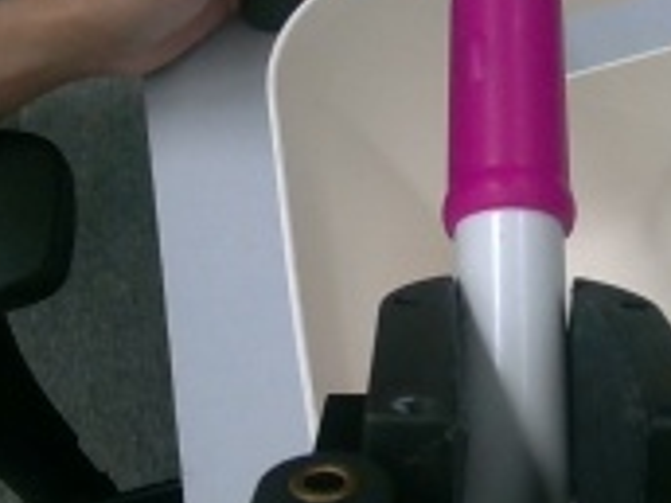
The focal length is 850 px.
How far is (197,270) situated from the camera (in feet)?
1.20

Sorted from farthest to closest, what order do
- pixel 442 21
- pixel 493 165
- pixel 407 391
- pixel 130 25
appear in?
pixel 130 25 > pixel 442 21 > pixel 493 165 > pixel 407 391

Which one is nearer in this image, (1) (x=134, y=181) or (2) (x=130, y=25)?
(2) (x=130, y=25)

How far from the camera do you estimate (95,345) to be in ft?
3.89

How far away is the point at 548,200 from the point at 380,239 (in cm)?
15.7

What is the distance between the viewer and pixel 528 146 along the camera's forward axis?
0.11 m

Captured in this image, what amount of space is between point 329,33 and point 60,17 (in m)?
0.18

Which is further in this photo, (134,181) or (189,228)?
(134,181)

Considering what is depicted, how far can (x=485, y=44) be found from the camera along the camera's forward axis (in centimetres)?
12.9

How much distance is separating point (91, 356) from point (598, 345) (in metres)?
1.15

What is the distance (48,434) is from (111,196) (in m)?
0.82

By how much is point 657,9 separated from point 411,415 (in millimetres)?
363

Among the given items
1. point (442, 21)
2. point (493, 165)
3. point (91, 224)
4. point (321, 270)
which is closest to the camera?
point (493, 165)

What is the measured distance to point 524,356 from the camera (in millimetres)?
96

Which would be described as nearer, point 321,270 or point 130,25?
point 321,270

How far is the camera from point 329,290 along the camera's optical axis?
199 mm

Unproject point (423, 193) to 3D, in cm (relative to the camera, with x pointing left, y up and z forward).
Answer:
(-3.1, 2.0, 29.3)

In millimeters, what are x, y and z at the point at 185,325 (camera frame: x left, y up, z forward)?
(60, -31, 354)

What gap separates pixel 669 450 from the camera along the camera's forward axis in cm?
6.9

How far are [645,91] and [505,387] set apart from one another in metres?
0.21

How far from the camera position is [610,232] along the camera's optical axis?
314 mm

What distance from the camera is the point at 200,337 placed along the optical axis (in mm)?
349

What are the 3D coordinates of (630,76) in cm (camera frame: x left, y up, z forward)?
(-9.4, 5.6, 26.4)
